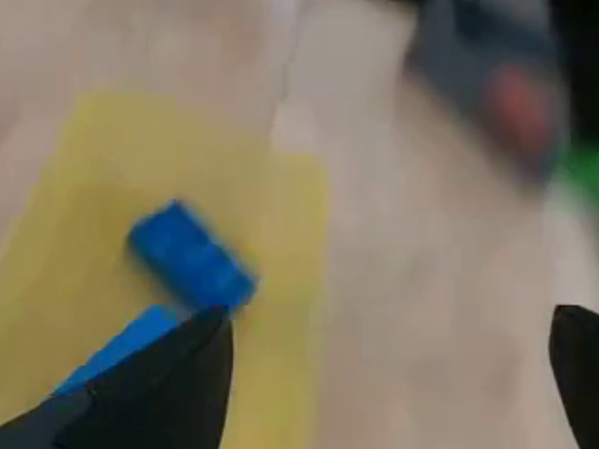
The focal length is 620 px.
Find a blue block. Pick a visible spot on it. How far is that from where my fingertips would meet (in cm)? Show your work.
Where the fingertips would meet: pixel (390, 329), depth ≈ 10.9 cm
Blue block: pixel (207, 279), depth ≈ 29.9 cm
Ahead = object depth - fingertip depth = 29.9 - 10.9 = 19.0 cm
Right of the fingertips ≈ -7.0 cm
Down from the fingertips ≈ 0.8 cm
Total distance = √(ahead² + right² + down²) = √(19.0² + (-7.0)² + 0.8²) = 20.3 cm
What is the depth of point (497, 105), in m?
0.489
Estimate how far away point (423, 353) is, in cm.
36.2
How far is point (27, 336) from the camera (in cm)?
26.7
